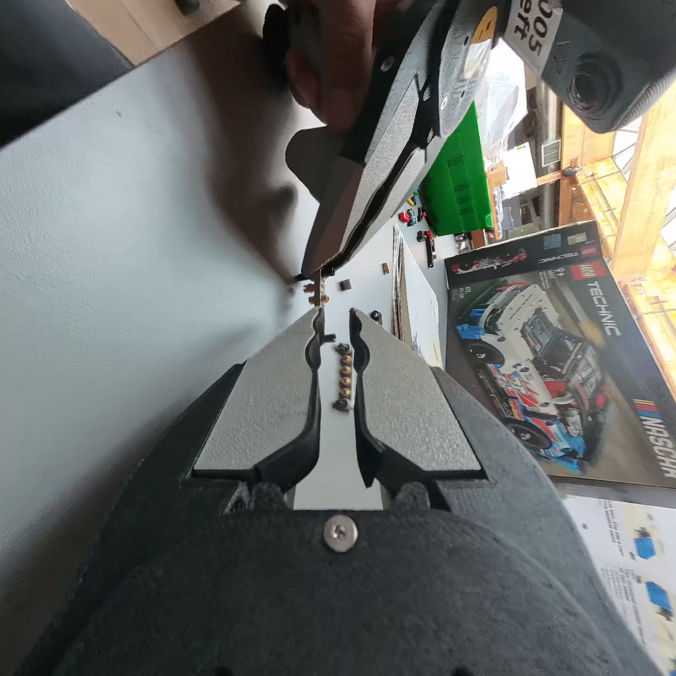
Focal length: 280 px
- Which is more close to camera, pixel <266, 243> or pixel <524, 161>? Tell me briefly.
- Pixel <266, 243> is in front.
- In three-dimensional space, how far apart are pixel <316, 468> and pixel <128, 23> in mm? Tell me briefly.
- Approximately 1270 millimeters.
- Taking depth into account, what's the distance between pixel <266, 243> and pixel <445, 184> in mm? Tell me briefly.
- It's about 475 millimeters.
- Give an estimate of the distance between pixel <432, 223> and pixel <553, 498>. (Unit: mm) Tell me briefly.
- Roughly 594 millimeters in a straight line.
- What's the distance from my viewpoint to pixel <432, 223> in mm? Tell me briefly.
- The depth is 571 millimeters.
- What's the depth of pixel <316, 468> in this frame in mm? Tell me briefly.
- Somewhere near 170 millimeters.
- Distance from camera: which is greater, pixel <553, 498> or pixel <128, 23>? Tell me briefly.
- Pixel <128, 23> is the more distant one.
- Say the depth of pixel <445, 184>. (Unit: mm) Tell me briefly.
- That's 507 millimeters.
